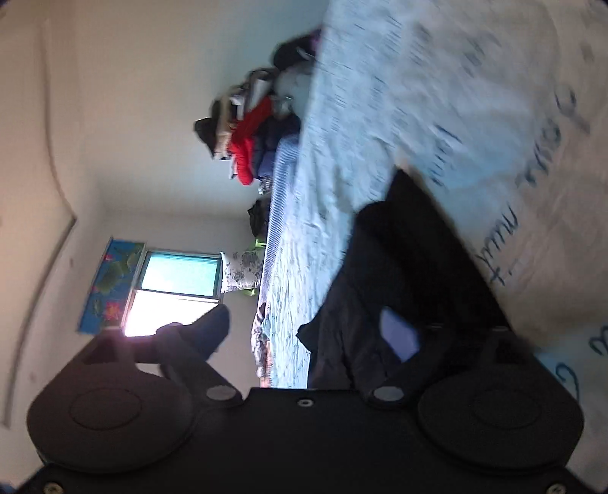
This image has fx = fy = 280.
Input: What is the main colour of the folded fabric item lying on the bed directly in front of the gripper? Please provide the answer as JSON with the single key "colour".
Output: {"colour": "black"}
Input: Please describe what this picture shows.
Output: The picture, tilted on its side, shows a room in which a gripper is positioned before a dark piece of fabric on a pale surface covered with printed writing, with a pile of clothes, a window and a colourful picture in the background.
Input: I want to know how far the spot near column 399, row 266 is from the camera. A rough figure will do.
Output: About 0.16 m
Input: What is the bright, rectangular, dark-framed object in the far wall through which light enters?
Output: A window
